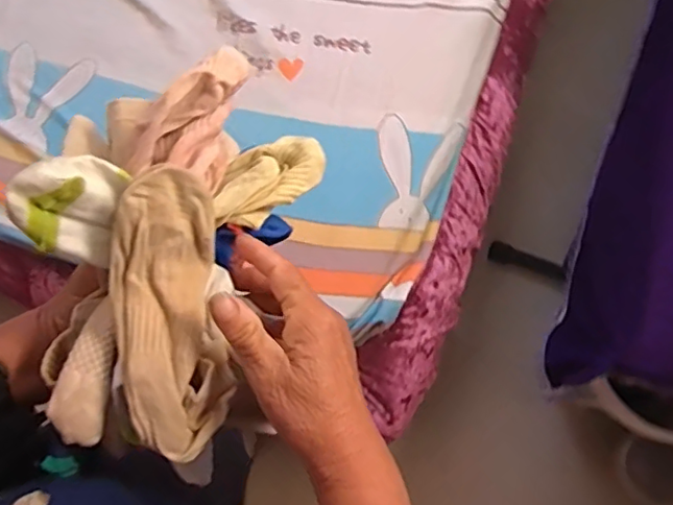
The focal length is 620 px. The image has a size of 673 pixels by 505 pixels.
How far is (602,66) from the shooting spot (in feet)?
4.555

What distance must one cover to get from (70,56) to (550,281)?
0.902 m

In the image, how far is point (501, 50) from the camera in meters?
0.971

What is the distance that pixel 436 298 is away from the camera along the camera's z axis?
0.907m

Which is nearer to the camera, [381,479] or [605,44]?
[381,479]

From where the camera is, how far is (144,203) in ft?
1.056

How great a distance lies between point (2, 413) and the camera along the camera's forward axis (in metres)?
0.385

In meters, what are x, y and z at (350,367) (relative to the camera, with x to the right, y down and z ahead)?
(0.007, 0.061, 0.325)

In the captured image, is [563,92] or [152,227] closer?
[152,227]

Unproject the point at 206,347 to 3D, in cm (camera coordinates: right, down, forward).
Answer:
(-7.5, 5.5, 35.1)

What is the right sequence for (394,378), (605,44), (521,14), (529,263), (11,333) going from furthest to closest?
(605,44) → (529,263) → (521,14) → (394,378) → (11,333)

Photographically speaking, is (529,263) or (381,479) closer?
(381,479)

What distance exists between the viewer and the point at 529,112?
154.7cm

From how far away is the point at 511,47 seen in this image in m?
0.988

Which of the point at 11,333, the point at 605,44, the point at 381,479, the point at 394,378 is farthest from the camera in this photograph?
the point at 605,44

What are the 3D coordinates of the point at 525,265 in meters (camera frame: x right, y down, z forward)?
(0.354, 0.025, 1.169)

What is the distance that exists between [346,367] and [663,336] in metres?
0.496

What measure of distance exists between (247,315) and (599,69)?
1.319 m

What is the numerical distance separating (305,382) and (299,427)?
2.2cm

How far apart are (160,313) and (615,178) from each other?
29.41 inches

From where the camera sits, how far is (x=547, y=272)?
3.764 ft

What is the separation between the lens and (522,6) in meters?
0.999

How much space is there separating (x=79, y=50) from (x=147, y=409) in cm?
76.7
